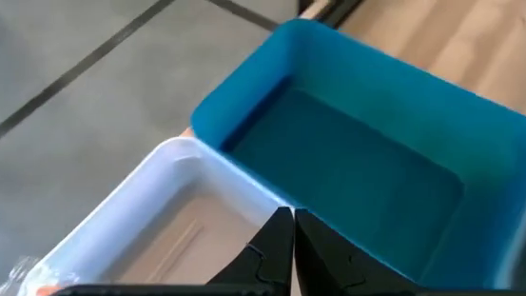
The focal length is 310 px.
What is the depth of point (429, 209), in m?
0.22
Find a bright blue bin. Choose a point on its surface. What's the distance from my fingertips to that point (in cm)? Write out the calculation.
Where the fingertips would meet: pixel (293, 228), depth ~ 11.0 cm
Bright blue bin: pixel (377, 162), depth ~ 24.0 cm
Ahead = object depth - fingertip depth = 24.0 - 11.0 = 13.0 cm
Right of the fingertips ~ 7.7 cm
Down from the fingertips ~ -2.9 cm
Total distance = sqrt(ahead**2 + right**2 + down**2) = sqrt(13.0**2 + 7.7**2 + (-2.9)**2) = 15.4 cm
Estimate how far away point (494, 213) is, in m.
0.20
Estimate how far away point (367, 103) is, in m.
0.26
